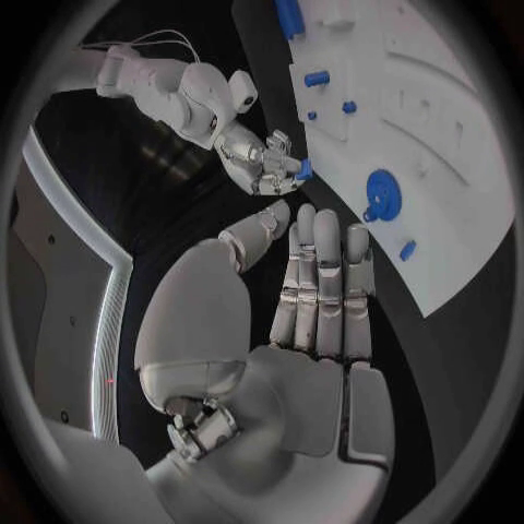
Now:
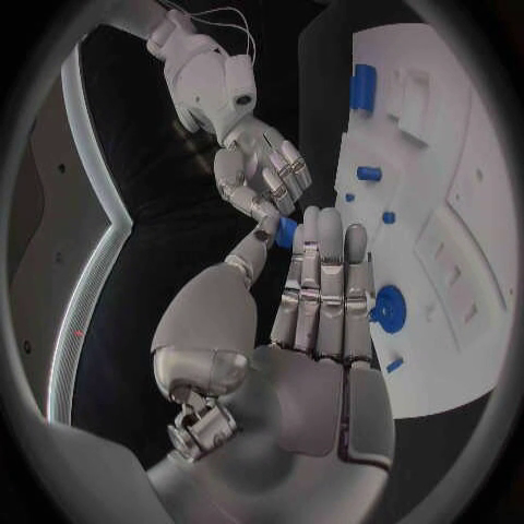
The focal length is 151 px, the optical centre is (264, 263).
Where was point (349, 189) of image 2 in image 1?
[309, 108]
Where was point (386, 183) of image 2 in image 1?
[335, 79]
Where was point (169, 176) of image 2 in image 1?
[152, 198]
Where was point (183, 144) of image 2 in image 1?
[157, 163]
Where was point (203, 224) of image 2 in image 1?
[196, 226]
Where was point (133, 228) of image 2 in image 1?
[134, 262]
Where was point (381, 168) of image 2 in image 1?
[327, 69]
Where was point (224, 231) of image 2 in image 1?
[217, 223]
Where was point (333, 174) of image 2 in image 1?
[295, 110]
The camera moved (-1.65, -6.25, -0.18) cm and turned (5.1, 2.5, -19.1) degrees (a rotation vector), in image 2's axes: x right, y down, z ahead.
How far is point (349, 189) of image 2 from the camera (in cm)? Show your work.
In image 1: (309, 108)
Lens distortion: too large to triangulate
Depth by eye: about 25.1 cm
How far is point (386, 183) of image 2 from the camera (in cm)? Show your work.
In image 1: (335, 79)
Lens distortion: too large to triangulate
Depth by eye: about 15.4 cm
